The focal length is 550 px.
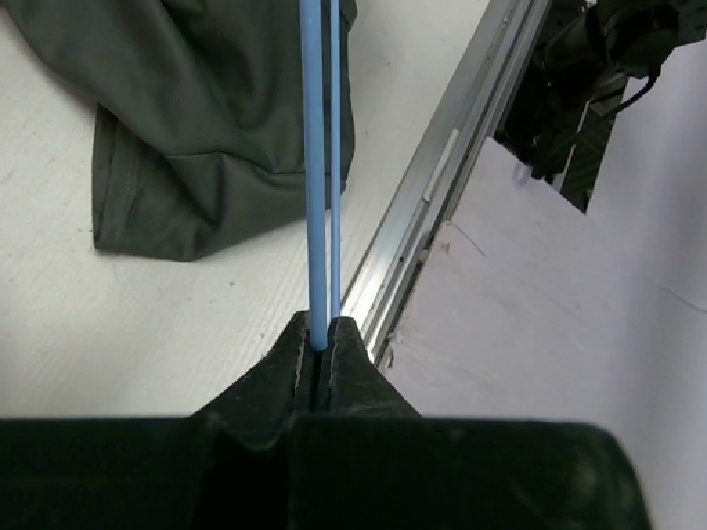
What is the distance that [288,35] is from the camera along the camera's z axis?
324mm

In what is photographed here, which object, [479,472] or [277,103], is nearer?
[479,472]

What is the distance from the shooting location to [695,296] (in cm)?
53.3

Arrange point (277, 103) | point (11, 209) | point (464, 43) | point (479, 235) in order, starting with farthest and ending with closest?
point (464, 43) → point (479, 235) → point (277, 103) → point (11, 209)

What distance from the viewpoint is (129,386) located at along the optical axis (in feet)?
1.015

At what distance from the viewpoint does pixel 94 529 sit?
1.22 inches

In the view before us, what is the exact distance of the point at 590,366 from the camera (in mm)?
456

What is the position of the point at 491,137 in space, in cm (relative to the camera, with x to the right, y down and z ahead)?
(11.6, -10.7, 45.8)

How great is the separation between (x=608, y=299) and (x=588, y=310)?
2.7 centimetres

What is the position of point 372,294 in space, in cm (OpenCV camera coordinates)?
(1.4, 2.1, 38.7)

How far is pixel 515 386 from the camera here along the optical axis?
418 mm

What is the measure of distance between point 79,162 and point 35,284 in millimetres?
77

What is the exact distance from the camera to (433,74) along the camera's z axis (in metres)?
0.450

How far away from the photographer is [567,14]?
52.8cm

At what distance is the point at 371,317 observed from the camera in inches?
15.07

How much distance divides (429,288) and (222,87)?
0.651ft

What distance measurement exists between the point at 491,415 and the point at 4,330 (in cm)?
32.2

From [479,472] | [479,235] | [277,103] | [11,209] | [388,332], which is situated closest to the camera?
[479,472]

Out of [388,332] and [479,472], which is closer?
[479,472]

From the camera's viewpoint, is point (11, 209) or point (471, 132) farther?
point (471, 132)

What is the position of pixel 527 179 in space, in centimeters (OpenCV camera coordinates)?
(15.0, -7.4, 46.8)

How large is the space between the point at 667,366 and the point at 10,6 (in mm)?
574

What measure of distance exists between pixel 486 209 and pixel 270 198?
189 millimetres
